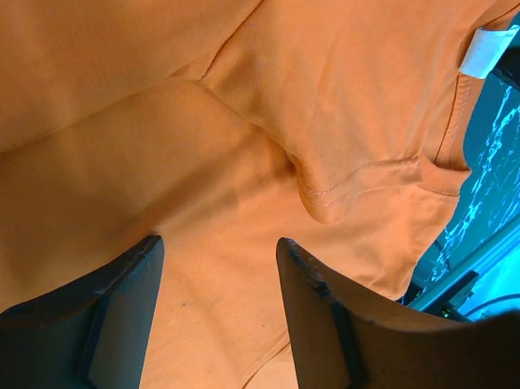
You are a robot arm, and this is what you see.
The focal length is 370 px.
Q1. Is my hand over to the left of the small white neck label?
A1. Yes.

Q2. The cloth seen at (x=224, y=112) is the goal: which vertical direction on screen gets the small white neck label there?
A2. Down.

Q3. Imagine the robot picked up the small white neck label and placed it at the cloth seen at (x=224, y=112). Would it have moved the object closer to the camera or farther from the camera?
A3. Closer.

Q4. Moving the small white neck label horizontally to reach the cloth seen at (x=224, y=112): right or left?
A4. Left.

